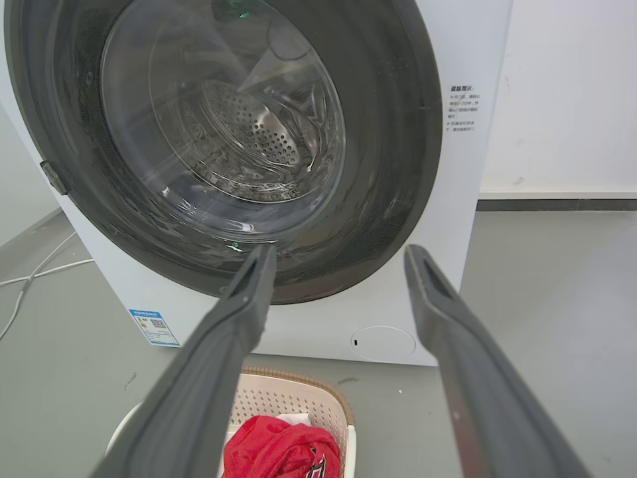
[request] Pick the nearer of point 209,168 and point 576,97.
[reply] point 209,168
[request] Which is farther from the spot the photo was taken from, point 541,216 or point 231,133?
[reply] point 541,216
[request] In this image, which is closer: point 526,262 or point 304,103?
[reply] point 304,103
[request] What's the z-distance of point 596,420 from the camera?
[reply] 52.6 centimeters
